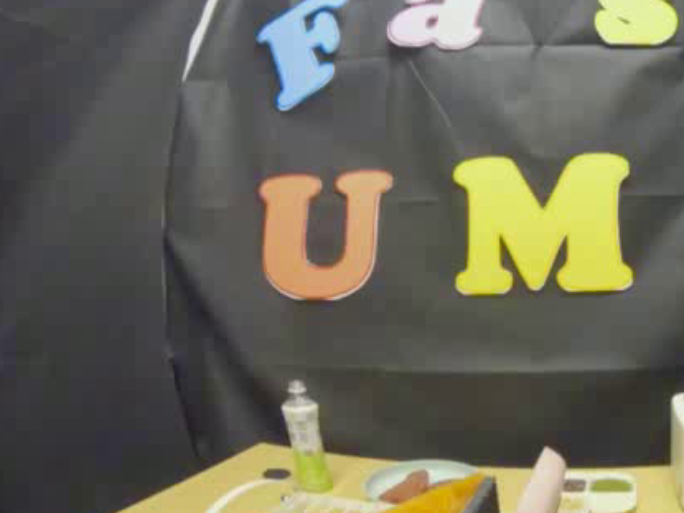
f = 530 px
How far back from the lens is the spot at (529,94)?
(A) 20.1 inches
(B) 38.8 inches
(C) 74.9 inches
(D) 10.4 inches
B

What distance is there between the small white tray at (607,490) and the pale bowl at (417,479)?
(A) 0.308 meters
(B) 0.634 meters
A

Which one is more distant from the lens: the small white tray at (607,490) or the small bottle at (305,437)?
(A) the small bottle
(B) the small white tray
A

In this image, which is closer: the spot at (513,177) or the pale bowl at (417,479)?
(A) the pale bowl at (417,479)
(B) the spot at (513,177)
A

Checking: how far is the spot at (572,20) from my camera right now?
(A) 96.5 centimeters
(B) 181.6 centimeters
A

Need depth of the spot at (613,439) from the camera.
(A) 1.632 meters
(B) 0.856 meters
B

